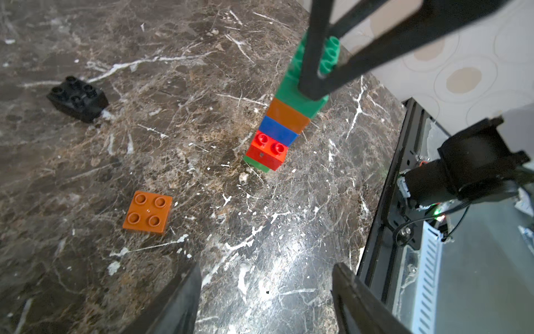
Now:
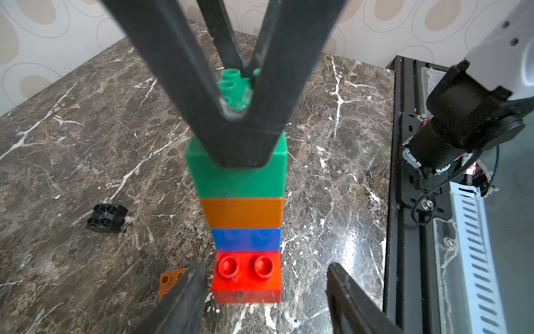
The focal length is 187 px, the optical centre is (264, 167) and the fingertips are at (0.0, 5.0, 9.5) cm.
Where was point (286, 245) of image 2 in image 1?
[277, 217]
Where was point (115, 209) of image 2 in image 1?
[95, 95]
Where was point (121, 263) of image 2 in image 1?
[83, 160]
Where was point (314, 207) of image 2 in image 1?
[312, 193]
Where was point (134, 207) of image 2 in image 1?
[119, 105]
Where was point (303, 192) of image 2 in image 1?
[306, 175]
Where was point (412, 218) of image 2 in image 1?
[393, 237]
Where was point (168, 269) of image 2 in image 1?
[143, 191]
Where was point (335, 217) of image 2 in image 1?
[328, 210]
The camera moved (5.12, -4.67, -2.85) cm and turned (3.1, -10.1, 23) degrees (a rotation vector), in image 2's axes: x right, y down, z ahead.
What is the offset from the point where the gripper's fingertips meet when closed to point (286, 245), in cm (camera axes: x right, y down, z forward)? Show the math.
In image 1: (277, 217)
Lens distortion: small
Without the rotation = (277, 217) rotated by (-3.1, 10.1, -23) degrees = (332, 214)
Shift in x = 332 - 286 = 46 px
Pixels from centre = 332 - 264 = 68 px
Depth = (focal length · move right - pixels from centre · move ahead) / shift = (187 · 5.12 - 68 · (-2.85)) / 46 = (957.44 - (-193.8)) / 46 = 1151.24 / 46 = 25.0 cm
Right of the camera ≈ 2.9 cm
Down from the camera ≈ 9.7 cm
From the fingertips = (right, down, depth) - fingertips = (2.9, 9.7, 25.0) - (0.0, 5.0, 9.5) = (2.9, 4.7, 15.5) cm
Would closing now pinch that exact spot? no
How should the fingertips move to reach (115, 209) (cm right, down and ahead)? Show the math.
In image 1: (95, 95)
Lens distortion: small, but non-square pixels can throw off triangulation
Estimated depth ≈ 25.2 cm
Right of the camera ≈ -20.1 cm
Down from the camera ≈ 5.4 cm
From the fingertips = (right, down, depth) - fingertips = (-20.1, 5.4, 25.2) - (0.0, 5.0, 9.5) = (-20.1, 0.4, 15.7) cm
Would closing now pinch that exact spot? no
